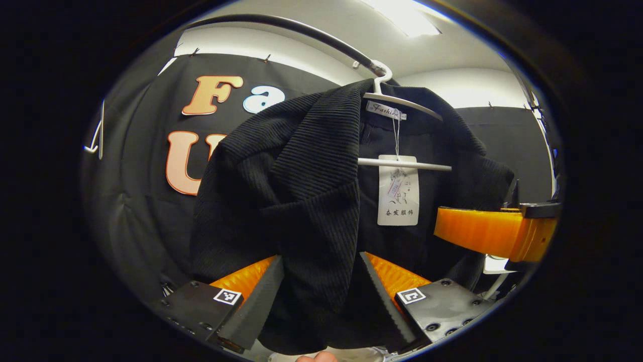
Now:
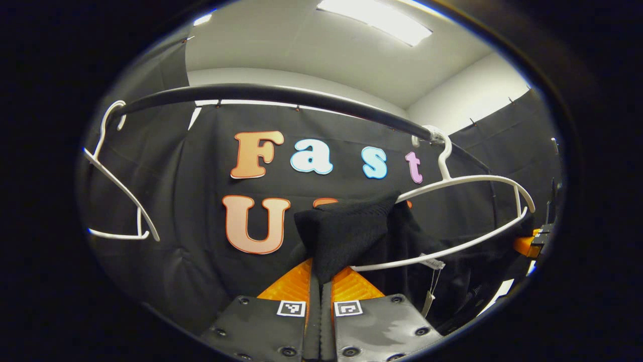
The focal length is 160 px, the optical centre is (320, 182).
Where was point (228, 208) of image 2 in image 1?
[172, 144]
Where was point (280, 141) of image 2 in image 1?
[239, 84]
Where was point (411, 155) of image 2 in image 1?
hidden
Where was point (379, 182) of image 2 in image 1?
hidden
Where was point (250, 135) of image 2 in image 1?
[212, 78]
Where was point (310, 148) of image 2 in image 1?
[266, 93]
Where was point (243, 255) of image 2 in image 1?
[180, 197]
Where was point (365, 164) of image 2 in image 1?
hidden
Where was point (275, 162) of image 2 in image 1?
[227, 102]
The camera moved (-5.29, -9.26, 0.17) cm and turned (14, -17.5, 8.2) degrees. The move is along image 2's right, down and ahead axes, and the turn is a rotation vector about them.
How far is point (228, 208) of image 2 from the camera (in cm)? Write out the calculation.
Match in image 1: (172, 144)
Lens distortion: too large to triangulate
Depth ≈ 61.7 cm
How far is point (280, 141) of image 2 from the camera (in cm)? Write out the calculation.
Match in image 1: (239, 84)
Lens distortion: too large to triangulate
Depth ≈ 82.5 cm
